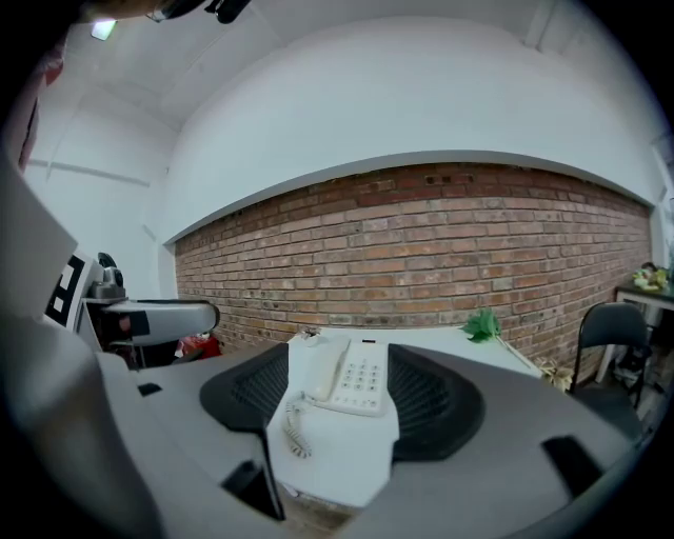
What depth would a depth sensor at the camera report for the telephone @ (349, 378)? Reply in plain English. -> The telephone @ (349, 378) appears at a camera distance of 12in.
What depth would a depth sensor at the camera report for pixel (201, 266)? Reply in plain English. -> Pixel (201, 266) appears at a camera distance of 42in.
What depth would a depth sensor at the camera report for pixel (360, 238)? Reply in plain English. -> Pixel (360, 238) appears at a camera distance of 26in.
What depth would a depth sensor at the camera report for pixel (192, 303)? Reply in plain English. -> Pixel (192, 303) appears at a camera distance of 7in.
